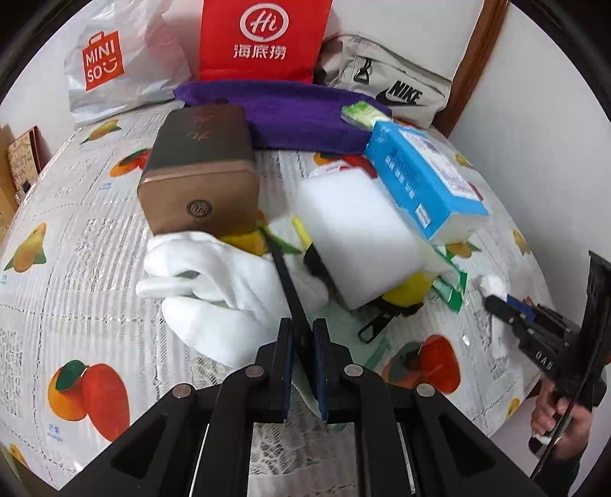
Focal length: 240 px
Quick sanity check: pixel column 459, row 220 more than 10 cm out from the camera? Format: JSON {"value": true}
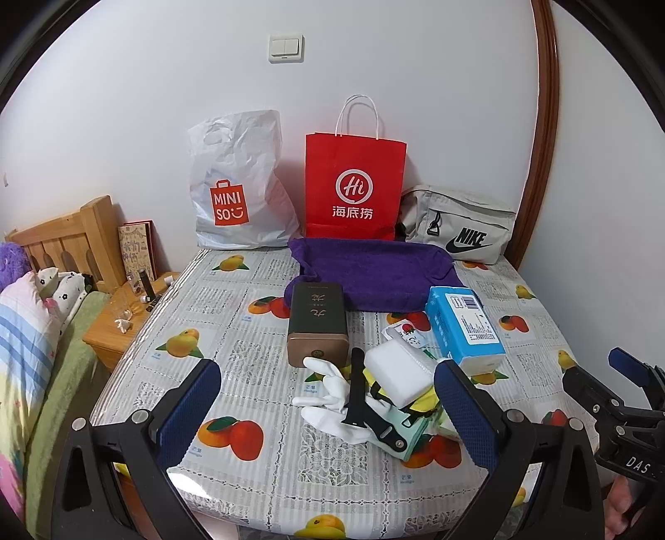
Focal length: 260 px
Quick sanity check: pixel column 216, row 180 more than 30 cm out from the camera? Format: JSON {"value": true}
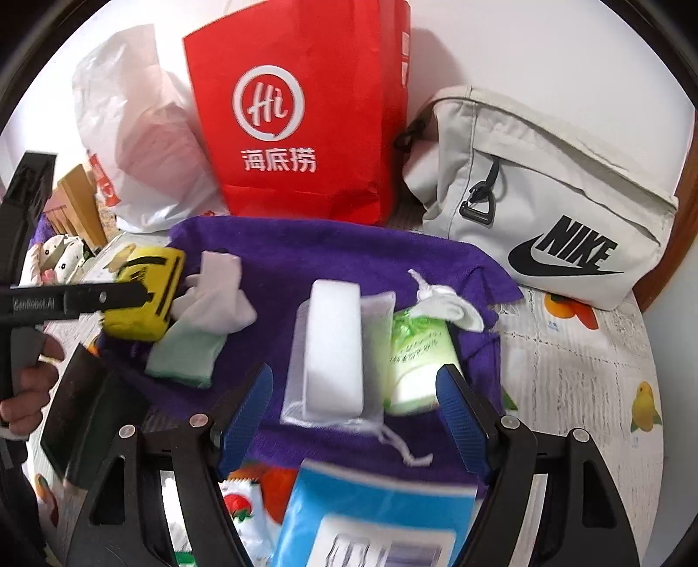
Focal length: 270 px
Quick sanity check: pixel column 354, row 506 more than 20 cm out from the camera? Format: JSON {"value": false}
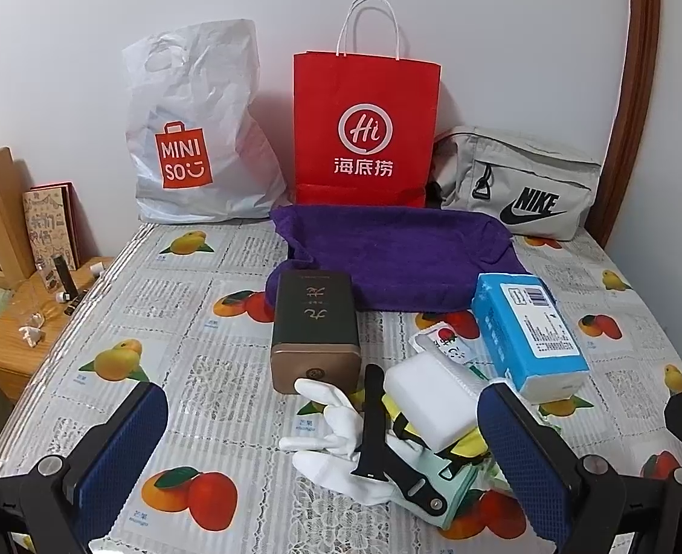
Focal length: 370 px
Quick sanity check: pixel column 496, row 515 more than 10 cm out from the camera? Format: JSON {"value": true}
